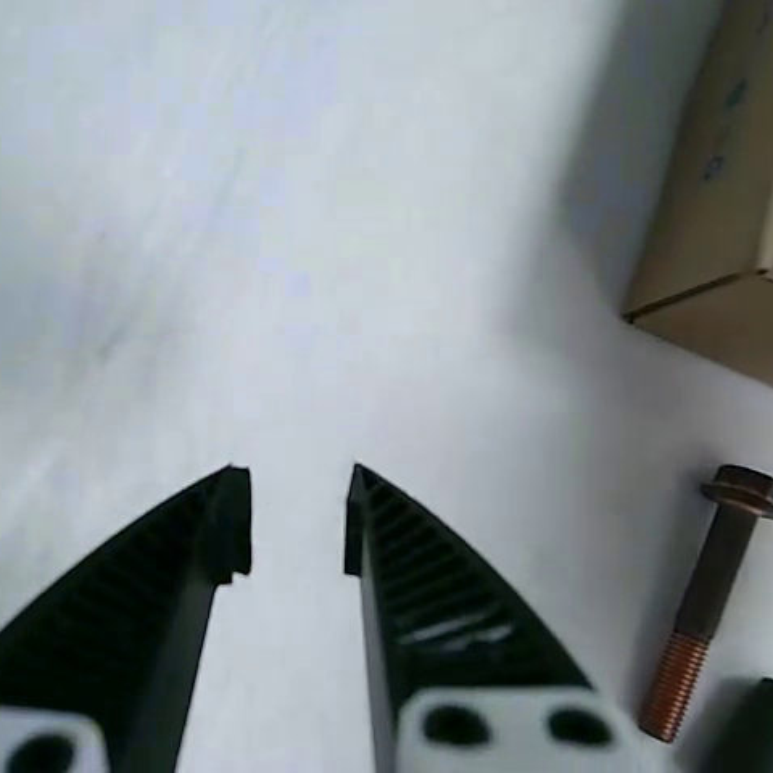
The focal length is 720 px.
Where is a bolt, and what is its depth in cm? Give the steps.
Location: (712, 598)
Edge pixels: (682, 723), (750, 471)
Apparent span = sqrt((750 - 682)^2 + (723 - 471)^2) = 261 px
Actual span ≈ 7.1 cm
Distance from the camera = focal length * actual span / apparent span = 720 * 7.1 / 261 = 19.6 cm
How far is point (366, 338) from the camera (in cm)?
20.8
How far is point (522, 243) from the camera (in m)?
0.218
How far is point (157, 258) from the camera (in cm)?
20.5
